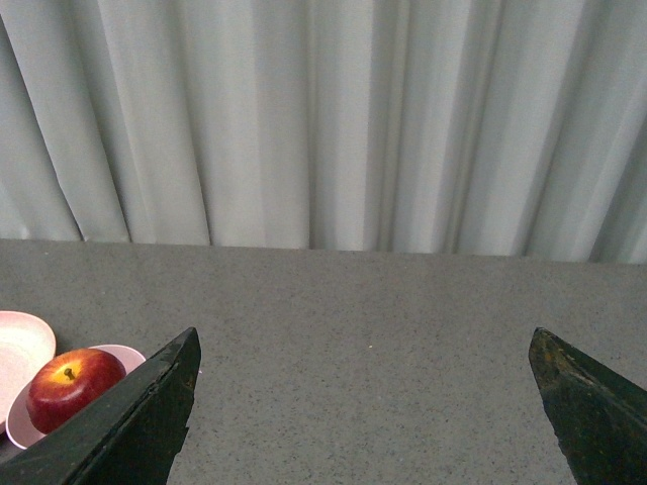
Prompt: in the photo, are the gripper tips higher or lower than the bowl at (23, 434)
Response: higher

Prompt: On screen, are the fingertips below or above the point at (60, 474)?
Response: above

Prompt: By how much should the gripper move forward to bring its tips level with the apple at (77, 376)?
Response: 0.173 m

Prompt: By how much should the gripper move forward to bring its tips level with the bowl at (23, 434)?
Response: 0.149 m

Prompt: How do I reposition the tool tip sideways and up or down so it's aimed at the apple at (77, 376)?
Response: left 0.228 m; down 0.207 m

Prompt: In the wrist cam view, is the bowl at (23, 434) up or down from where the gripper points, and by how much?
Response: down 0.256 m

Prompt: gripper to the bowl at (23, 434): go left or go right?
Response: left

